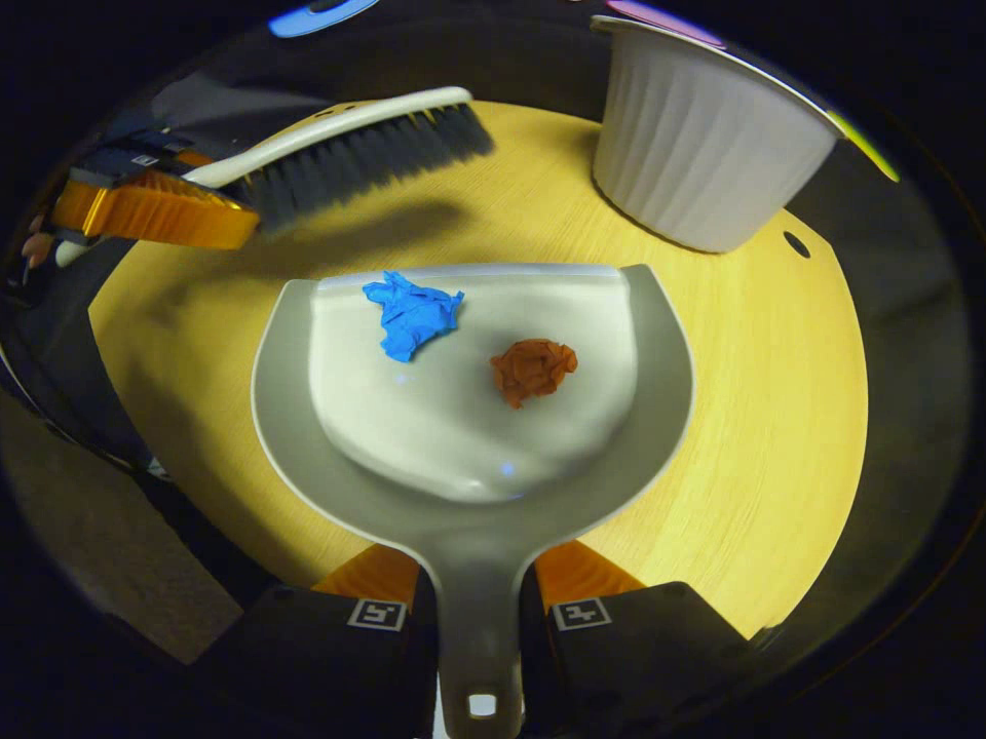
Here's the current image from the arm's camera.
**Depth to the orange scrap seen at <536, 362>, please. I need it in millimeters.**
The depth is 163 mm.

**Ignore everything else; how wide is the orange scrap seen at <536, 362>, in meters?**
That'd be about 0.044 m.

